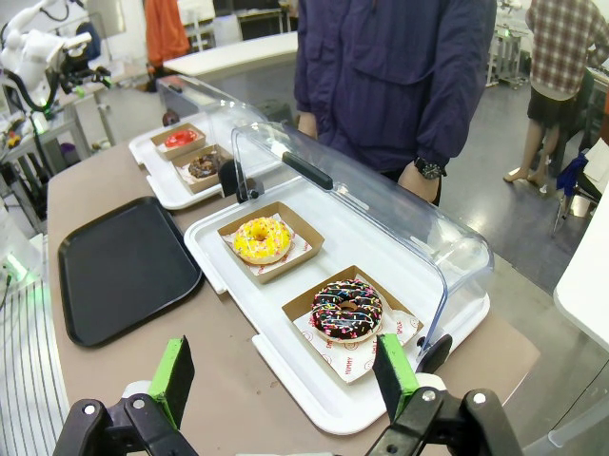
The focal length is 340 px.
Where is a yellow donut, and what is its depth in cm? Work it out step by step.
Pixel: (263, 239)
Edges: (234, 241), (290, 241)
Span in the image = 290 - 234 = 56 px
Real span ≈ 9.2 cm
Depth = focal length · real span / span in the image = 340 · 9.2 / 56 = 55.9 cm
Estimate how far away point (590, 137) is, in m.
1.46
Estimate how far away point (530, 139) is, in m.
1.85
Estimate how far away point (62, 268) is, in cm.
57.5
